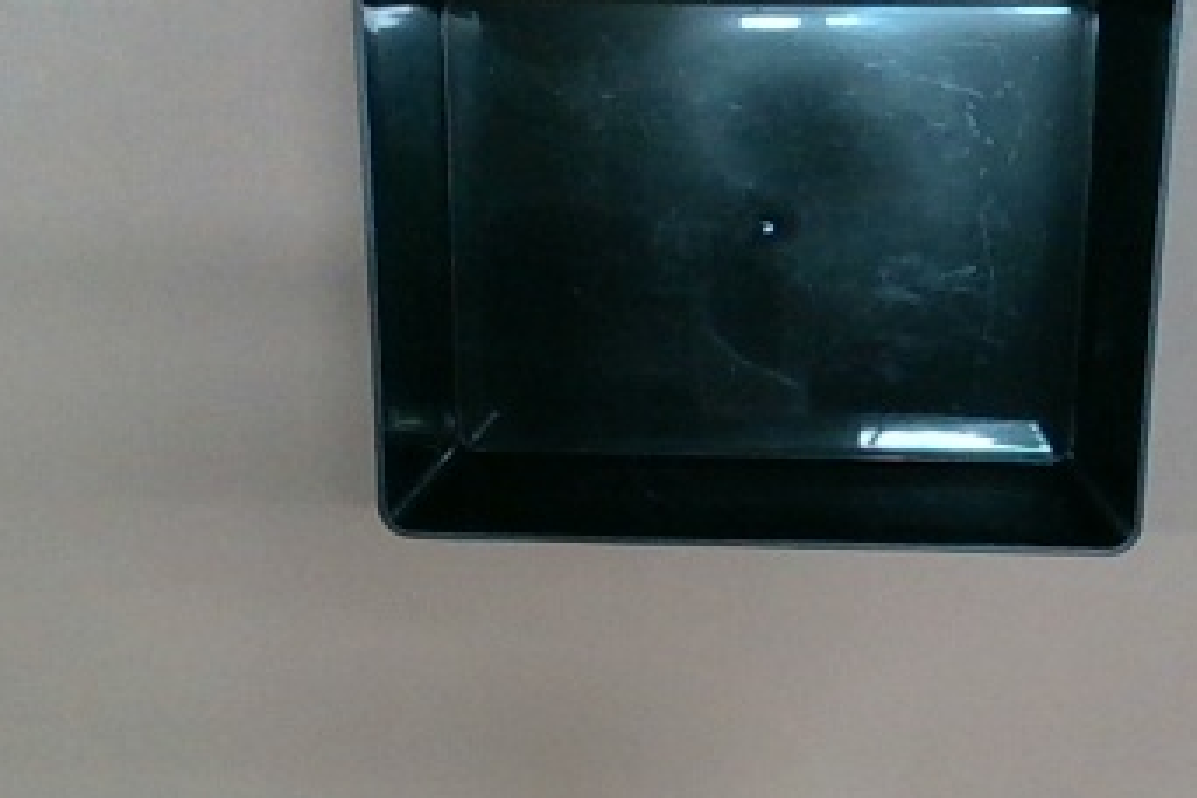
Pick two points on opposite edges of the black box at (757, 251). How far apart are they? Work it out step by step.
Physical size: about 32.6 cm
Endpoints: (371, 249), (1155, 254)
Size in the image = sqrt((1155 - 371)^2 + (254 - 249)^2) = 784 px
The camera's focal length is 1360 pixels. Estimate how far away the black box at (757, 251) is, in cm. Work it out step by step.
Depth = focal length * physical size / size in the image = 1360 * 32.6 / 784 = 56.6 cm
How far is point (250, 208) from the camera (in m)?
0.655
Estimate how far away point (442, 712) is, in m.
0.702
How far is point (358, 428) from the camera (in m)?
0.675
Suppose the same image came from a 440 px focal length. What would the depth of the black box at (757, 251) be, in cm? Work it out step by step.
Depth = focal length * physical size / size in the image = 440 * 32.6 / 784 = 18.3 cm
